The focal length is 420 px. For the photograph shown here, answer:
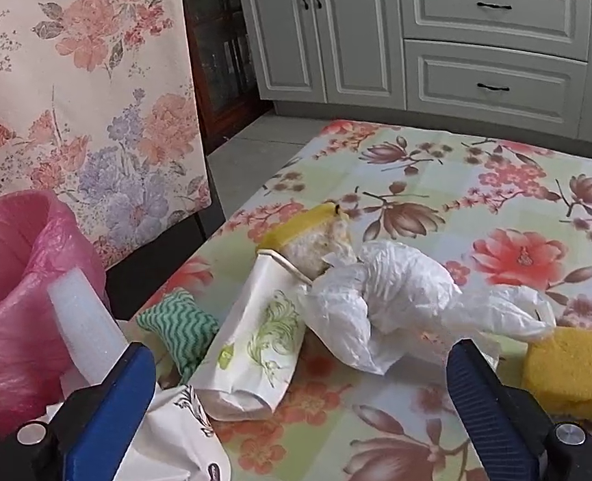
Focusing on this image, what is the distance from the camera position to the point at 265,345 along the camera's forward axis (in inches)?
9.11

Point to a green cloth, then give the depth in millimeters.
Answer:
(179, 328), 249 millimeters

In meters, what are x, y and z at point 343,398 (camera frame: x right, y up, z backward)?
(0.027, -0.092, -0.232)

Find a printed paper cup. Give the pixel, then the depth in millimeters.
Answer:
(258, 355), 227 millimeters

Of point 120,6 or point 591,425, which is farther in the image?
point 120,6

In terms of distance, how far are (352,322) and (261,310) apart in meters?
0.05

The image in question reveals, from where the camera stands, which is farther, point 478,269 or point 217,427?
point 478,269

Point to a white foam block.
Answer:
[87,328]

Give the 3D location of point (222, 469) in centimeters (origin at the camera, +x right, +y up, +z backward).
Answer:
(-3.9, -12.1, -19.8)

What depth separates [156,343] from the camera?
28.8cm

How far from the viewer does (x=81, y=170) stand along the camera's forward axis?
53.5 centimetres

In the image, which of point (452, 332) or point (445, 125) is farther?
point (445, 125)

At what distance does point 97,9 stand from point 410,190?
487 millimetres

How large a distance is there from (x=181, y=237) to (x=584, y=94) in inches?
57.36

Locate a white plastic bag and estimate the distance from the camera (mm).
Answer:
(395,307), 221 mm

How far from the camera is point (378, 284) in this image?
0.22 meters

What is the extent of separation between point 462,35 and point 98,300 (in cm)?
157.5

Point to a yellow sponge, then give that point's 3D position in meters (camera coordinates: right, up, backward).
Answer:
(580,375), at (0.147, -0.071, -0.175)

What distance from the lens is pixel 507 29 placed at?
1.25 metres

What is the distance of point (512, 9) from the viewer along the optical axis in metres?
1.20

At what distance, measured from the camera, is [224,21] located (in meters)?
1.94

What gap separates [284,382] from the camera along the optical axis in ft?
0.74
